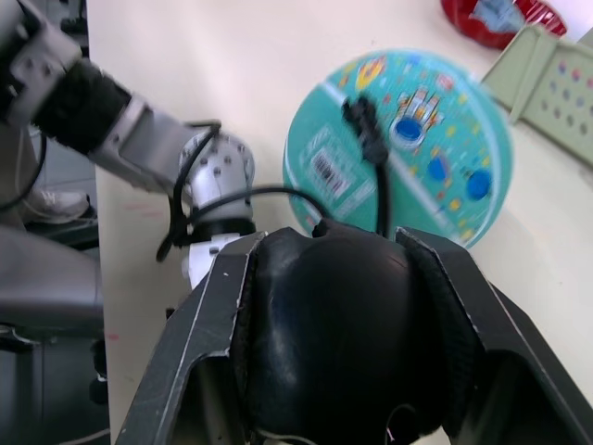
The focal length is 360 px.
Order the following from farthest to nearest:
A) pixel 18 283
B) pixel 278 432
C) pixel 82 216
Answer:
pixel 82 216
pixel 18 283
pixel 278 432

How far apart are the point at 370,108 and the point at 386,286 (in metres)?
0.164

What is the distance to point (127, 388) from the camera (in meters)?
0.245

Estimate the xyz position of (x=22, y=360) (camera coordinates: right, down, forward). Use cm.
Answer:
(-69.6, 36.2, 92.0)

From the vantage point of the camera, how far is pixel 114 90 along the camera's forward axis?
25.4cm

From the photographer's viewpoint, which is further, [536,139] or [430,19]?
[430,19]

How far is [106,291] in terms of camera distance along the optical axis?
0.276m

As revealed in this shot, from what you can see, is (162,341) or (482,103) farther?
(482,103)

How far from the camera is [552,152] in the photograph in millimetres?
473

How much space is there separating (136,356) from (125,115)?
0.171 m

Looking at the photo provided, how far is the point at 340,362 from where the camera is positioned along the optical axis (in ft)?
0.205

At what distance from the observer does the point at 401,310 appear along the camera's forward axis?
0.068 meters

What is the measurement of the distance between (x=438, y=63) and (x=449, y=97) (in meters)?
0.035

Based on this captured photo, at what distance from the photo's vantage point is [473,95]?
0.800ft

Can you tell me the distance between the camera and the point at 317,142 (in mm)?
256

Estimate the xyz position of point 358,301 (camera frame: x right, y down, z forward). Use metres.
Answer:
(0.012, 0.015, 0.067)

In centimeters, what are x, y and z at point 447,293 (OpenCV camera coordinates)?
(2.8, 1.4, 6.6)

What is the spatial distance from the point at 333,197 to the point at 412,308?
188 mm

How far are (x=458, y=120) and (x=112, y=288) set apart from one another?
10.92 inches

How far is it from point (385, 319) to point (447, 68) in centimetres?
24.1

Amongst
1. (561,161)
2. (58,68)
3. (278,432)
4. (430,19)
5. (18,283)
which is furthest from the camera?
(430,19)

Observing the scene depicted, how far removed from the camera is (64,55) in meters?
0.230

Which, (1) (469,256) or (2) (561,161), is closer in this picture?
(1) (469,256)
